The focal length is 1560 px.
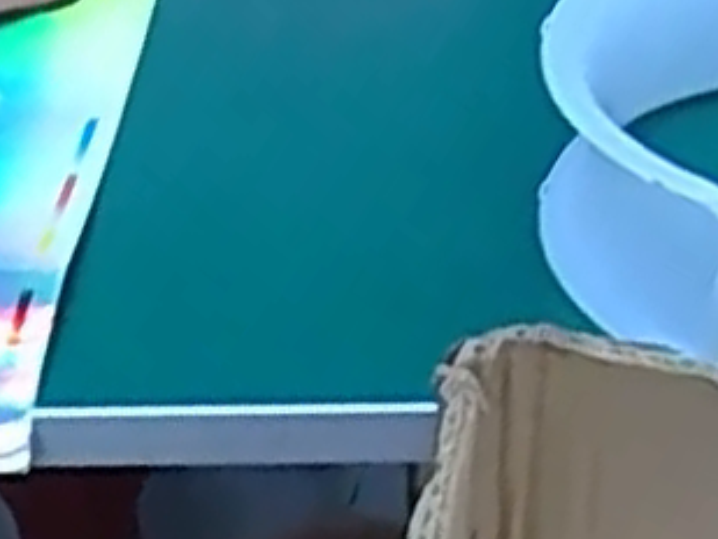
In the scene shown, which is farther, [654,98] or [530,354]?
[654,98]

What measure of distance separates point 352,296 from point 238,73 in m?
0.097

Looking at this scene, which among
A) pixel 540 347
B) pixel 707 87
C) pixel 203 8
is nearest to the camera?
pixel 540 347

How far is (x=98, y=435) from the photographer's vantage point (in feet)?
1.194

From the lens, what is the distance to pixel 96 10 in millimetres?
539

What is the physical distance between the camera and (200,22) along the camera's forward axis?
23.56 inches

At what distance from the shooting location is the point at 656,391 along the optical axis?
322mm

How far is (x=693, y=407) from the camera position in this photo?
321 millimetres

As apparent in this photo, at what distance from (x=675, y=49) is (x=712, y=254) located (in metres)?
0.122

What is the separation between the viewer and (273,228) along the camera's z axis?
1.965 feet

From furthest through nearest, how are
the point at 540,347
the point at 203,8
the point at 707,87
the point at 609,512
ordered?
the point at 203,8 > the point at 707,87 > the point at 609,512 > the point at 540,347

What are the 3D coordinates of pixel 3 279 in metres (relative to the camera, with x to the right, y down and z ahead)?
(-0.091, 0.003, 0.407)

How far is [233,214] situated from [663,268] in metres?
0.259

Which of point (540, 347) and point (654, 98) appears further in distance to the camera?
point (654, 98)

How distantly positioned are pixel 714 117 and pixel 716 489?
0.155 metres

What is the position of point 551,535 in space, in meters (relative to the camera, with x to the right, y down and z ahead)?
(0.047, 0.065, 0.378)

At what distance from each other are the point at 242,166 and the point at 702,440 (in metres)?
0.302

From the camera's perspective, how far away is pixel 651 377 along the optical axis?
12.47 inches

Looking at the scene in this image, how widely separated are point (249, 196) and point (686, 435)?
30.1cm

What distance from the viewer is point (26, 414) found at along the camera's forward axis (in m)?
0.367

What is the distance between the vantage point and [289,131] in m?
0.597

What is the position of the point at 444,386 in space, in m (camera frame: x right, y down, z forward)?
(0.018, 0.024, 0.318)
